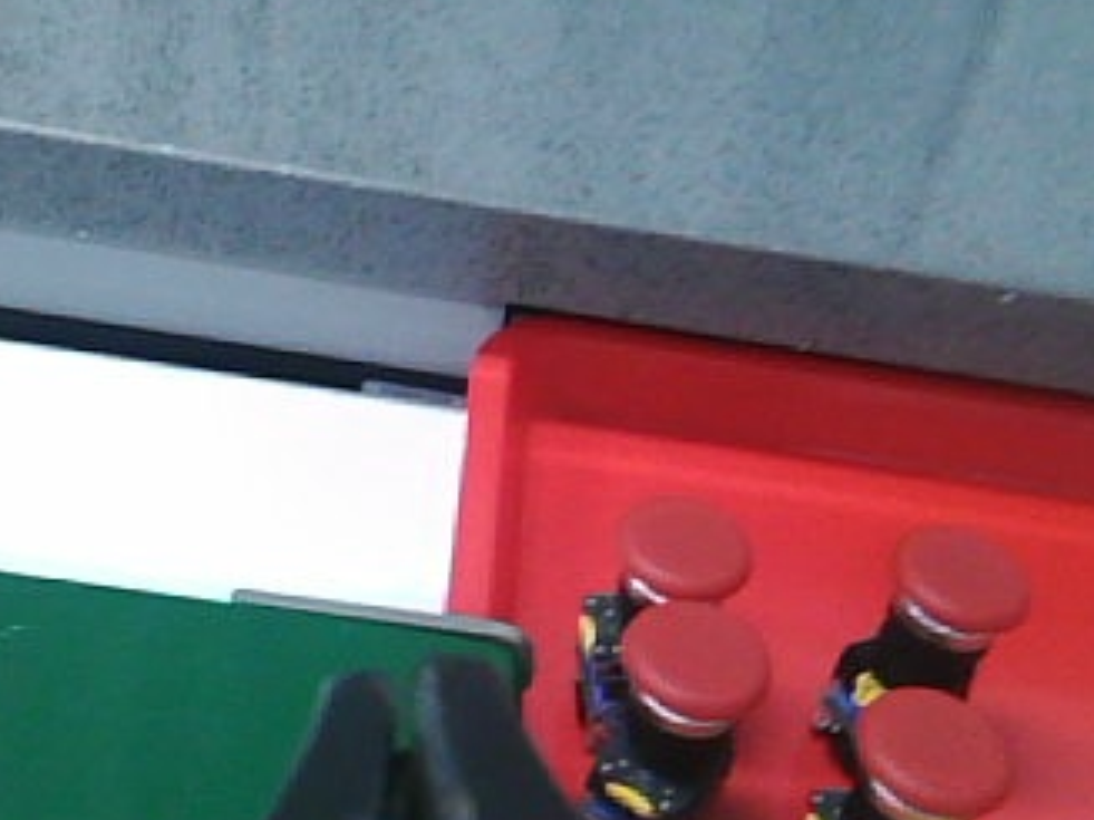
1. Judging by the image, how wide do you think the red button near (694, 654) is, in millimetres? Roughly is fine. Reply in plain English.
Somewhere near 37 millimetres.
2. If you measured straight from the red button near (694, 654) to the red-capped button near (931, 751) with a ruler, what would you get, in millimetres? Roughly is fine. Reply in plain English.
roughly 61 millimetres
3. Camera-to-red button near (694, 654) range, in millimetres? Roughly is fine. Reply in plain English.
Around 420 millimetres.
